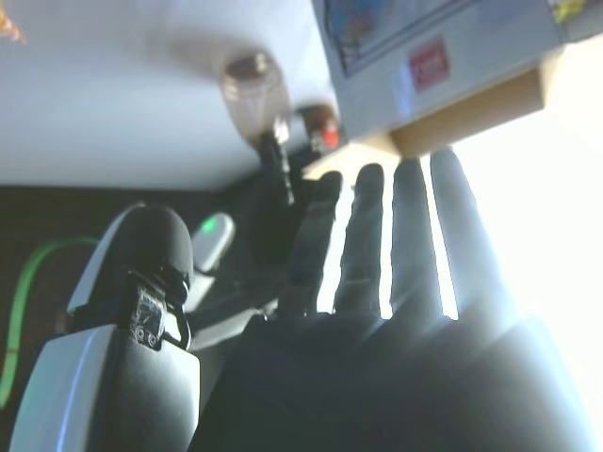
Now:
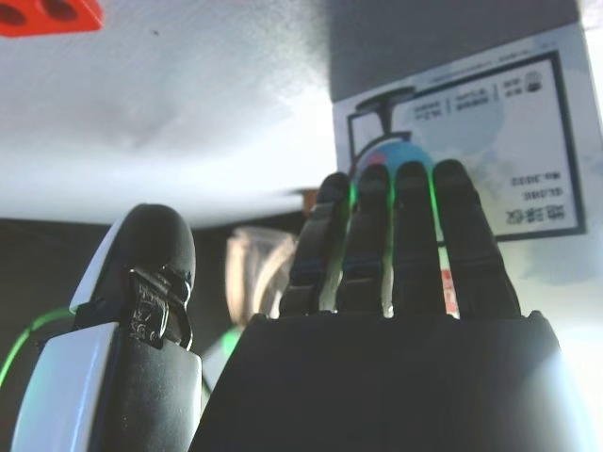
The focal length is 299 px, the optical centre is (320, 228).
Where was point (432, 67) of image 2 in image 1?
out of view
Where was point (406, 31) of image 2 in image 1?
out of view
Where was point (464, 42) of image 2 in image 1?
out of view
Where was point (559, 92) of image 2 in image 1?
out of view
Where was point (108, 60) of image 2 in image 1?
out of view
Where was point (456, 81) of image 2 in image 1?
out of view
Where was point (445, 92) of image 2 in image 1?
out of view
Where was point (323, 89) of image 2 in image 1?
out of view
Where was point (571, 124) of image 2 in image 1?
out of view
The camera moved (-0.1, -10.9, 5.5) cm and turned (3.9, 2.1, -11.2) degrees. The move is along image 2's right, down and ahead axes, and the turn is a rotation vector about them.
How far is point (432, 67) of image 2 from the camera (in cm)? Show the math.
Same point in image 1: out of view, so can't triangulate
Depth by eye ≈ 17.6 cm
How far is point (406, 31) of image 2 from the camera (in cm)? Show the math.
Same point in image 1: out of view, so can't triangulate
Depth by eye ≈ 14.5 cm
